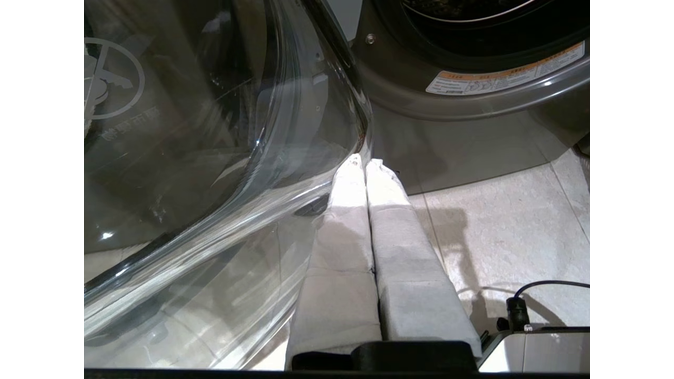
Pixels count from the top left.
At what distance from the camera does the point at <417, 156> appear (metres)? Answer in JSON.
{"result_m": 0.654}
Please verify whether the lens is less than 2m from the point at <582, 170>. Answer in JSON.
{"result": true}
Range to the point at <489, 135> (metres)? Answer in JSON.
{"result_m": 0.629}
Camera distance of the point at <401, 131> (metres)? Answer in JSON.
{"result_m": 0.571}
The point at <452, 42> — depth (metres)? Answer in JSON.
{"result_m": 0.506}
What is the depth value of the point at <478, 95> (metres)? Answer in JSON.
{"result_m": 0.556}
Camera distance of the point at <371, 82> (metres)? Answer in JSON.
{"result_m": 0.478}
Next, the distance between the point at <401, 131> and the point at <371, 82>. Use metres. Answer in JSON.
{"result_m": 0.123}
